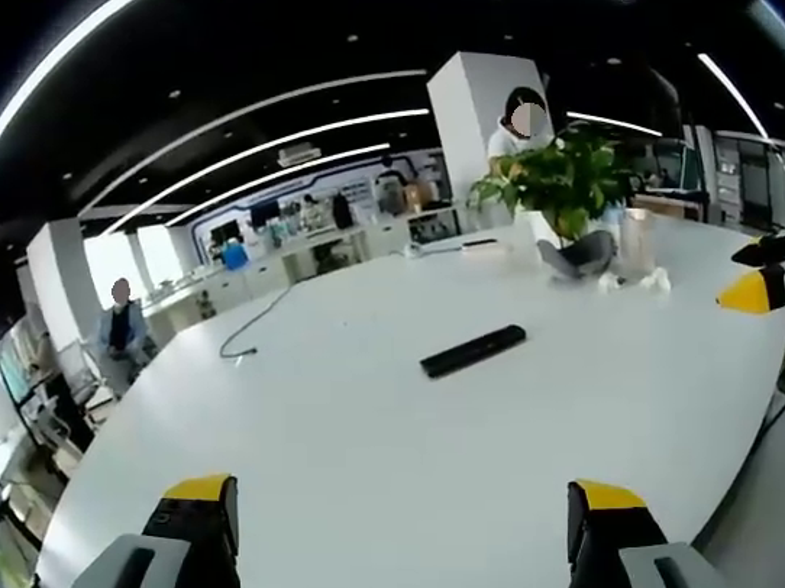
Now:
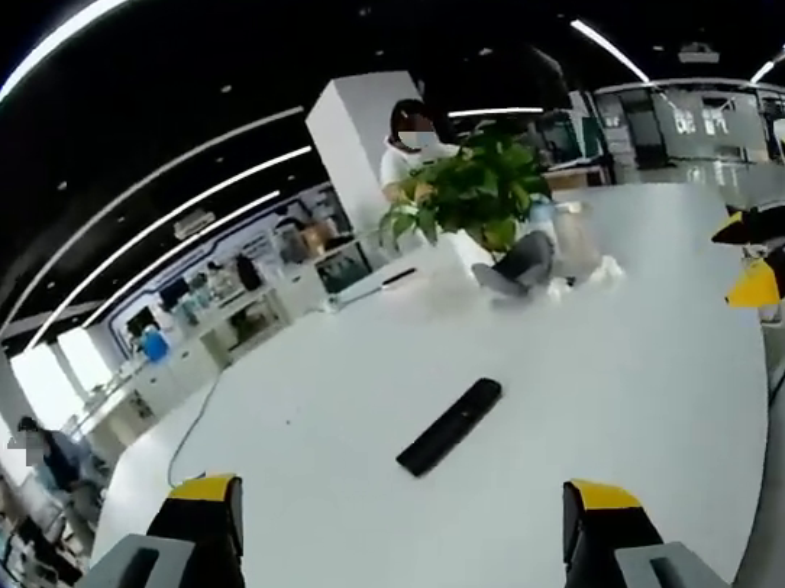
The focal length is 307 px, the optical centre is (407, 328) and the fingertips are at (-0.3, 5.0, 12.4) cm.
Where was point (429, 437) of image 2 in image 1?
[452, 353]
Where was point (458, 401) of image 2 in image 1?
[487, 335]
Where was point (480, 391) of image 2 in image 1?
[507, 333]
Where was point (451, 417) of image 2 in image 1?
[477, 344]
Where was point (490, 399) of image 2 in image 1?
[514, 340]
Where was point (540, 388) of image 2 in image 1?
[560, 346]
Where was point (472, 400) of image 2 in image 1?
[499, 337]
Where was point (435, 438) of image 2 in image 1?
[457, 355]
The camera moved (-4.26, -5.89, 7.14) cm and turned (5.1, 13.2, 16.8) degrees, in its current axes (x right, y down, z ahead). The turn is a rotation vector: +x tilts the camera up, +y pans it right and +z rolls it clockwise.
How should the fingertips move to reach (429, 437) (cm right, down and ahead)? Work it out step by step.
Match in image 1: (452, 353)
Lens distortion: too large to triangulate
Estimated depth ~ 33.2 cm
Right of the camera ~ 2.5 cm
Down from the camera ~ 12.3 cm
From the fingertips = (right, down, depth) - fingertips = (2.5, 12.3, 33.2) - (-0.3, 5.0, 12.4) = (2.8, 7.3, 20.8) cm
Would closing now pinch that exact spot? no
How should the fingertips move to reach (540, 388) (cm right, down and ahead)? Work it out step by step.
Match in image 1: (560, 346)
Lens distortion: small
Without the rotation = (560, 346) rotated by (-5.1, -13.2, -16.8) degrees = (483, 339)
Parallax in x = 483 - 540 = -57 px
Pixels from centre = 483 - 407 = 76 px
Depth = (focal length * move right - pixels from centre * move ahead) / parallax = (307 * (-4.26) - 76 * 7.14) / (-57) = (-1307.82 - 542.64) / (-57) = -1850.46 / (-57) = 32.5 cm
Right of the camera ~ 15.4 cm
Down from the camera ~ 6.9 cm
From the fingertips = (right, down, depth) - fingertips = (15.4, 6.9, 32.5) - (-0.3, 5.0, 12.4) = (15.7, 1.9, 20.1) cm
Would closing now pinch that exact spot? no
